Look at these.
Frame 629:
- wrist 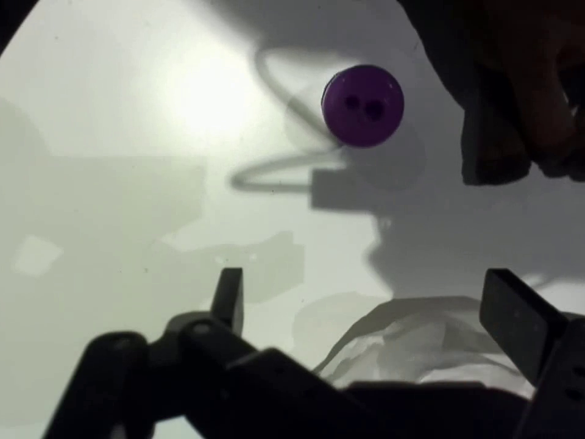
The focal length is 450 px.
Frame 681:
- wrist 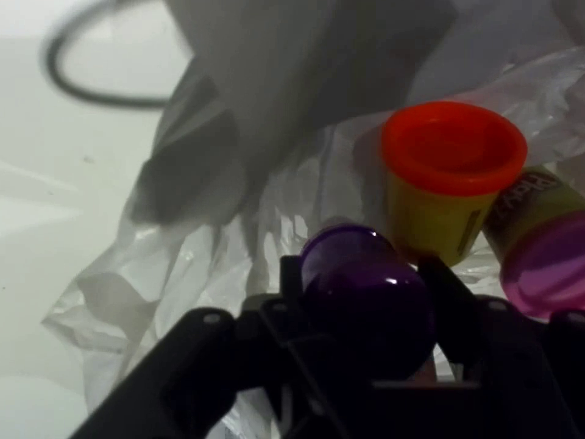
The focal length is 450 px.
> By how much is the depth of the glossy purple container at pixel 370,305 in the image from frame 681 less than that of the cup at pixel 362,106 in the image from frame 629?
4.4 inches
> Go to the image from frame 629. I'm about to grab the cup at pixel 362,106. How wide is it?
roughly 1.8 inches
